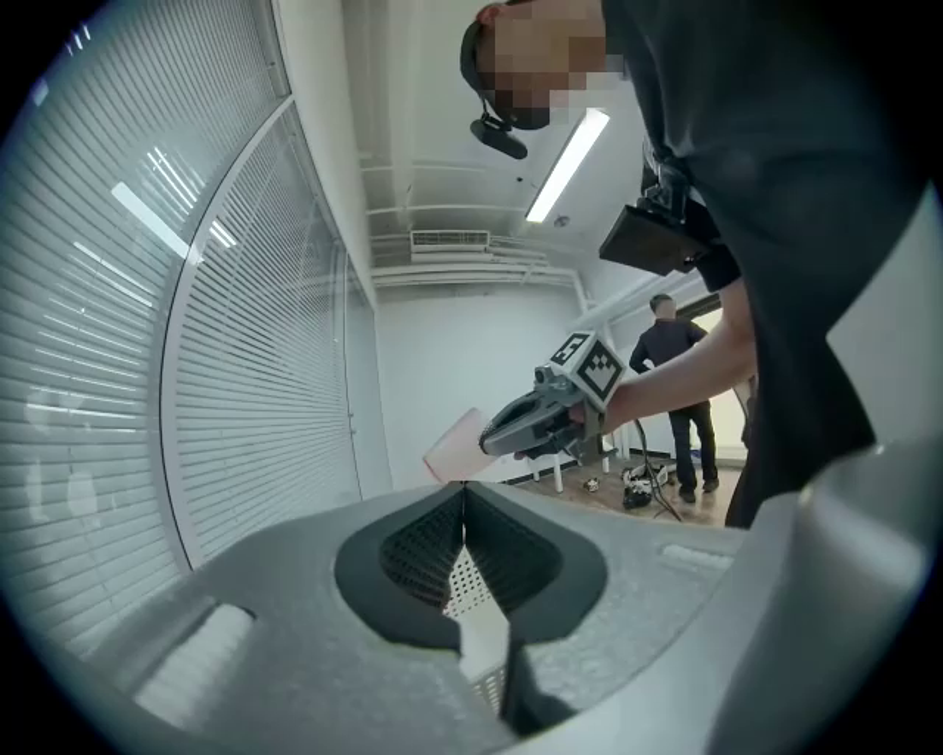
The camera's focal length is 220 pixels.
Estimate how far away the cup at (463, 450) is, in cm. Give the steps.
True span ≈ 6.9 cm
Edge pixels: (446, 431), (482, 471)
Span in the image = √((482 − 446)² + (471 − 431)²) = 54 px
Depth = focal length × true span / span in the image = 220 × 6.9 / 54 = 28.1 cm
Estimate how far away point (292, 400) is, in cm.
68.9
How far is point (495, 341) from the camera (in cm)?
303.1
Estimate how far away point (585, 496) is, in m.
2.112
